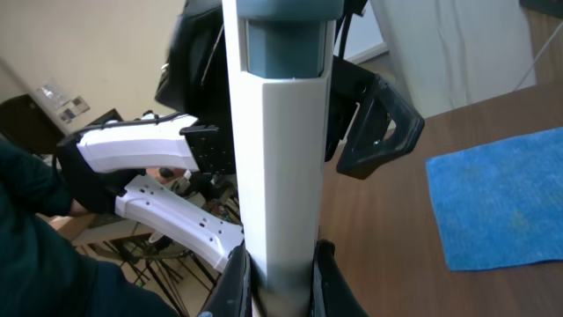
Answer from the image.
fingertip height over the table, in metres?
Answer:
About 0.36 m
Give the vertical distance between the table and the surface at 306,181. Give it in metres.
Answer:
About 0.39 m
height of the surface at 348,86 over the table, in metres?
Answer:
About 0.37 m
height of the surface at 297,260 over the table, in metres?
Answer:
About 0.37 m
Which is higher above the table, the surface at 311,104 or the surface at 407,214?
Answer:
The surface at 311,104
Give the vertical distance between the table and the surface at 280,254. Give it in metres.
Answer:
About 0.37 m
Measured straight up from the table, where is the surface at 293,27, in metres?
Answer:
About 0.42 m
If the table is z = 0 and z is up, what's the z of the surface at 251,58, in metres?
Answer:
About 0.42 m
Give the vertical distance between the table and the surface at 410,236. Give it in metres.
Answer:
About 0.00 m
